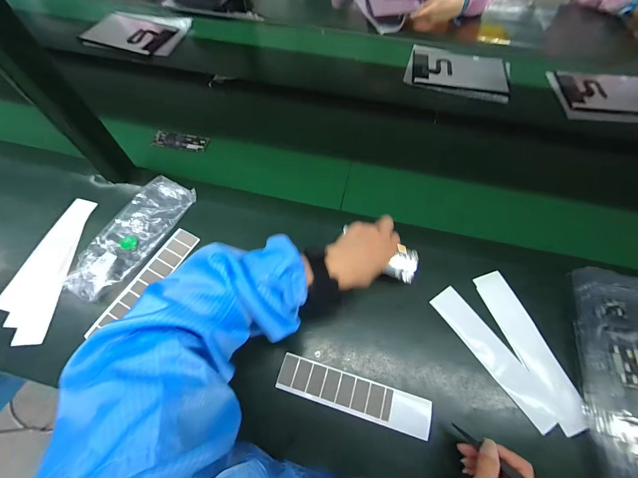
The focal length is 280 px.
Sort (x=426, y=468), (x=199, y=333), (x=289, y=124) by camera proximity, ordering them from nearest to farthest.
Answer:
(x=199, y=333) → (x=426, y=468) → (x=289, y=124)

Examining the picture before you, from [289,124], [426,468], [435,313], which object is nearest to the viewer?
[426,468]

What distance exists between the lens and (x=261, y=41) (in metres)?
1.021

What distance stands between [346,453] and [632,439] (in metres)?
0.358

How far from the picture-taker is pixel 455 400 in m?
0.397

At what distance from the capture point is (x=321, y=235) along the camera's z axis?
54.8 centimetres

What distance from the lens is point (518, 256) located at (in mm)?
476

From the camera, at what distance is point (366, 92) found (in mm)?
1078

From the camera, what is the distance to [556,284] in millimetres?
450

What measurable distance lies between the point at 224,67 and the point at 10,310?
101.6 cm

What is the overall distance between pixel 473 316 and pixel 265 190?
0.554 metres

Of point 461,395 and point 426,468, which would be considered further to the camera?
point 461,395

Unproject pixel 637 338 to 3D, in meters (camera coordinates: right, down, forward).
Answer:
(0.439, 0.138, 0.387)

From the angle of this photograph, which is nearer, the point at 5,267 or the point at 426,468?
the point at 426,468

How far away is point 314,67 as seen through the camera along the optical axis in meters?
1.087

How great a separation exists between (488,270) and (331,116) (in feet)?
1.681

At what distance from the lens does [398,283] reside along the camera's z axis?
0.462m

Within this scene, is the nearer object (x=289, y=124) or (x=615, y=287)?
(x=615, y=287)

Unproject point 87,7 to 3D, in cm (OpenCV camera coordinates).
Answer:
(-88.3, -88.3, 106.9)

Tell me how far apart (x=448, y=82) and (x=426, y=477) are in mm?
844

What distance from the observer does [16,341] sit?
0.431 meters

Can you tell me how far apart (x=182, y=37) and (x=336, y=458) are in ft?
3.629

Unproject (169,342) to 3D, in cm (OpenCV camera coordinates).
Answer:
(-12.5, 8.7, 23.5)
